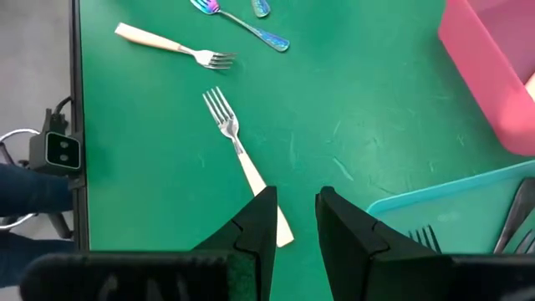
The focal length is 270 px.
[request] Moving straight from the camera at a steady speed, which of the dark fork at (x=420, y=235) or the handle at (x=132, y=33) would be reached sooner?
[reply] The dark fork
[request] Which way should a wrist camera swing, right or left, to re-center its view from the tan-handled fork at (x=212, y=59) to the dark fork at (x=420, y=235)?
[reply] Right
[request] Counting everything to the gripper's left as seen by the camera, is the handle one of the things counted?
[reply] Yes
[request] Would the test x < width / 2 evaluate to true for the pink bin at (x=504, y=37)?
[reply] No
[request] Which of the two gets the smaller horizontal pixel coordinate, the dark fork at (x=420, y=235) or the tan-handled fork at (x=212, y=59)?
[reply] The tan-handled fork
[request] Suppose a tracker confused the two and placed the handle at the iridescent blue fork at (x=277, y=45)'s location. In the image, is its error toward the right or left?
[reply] Right
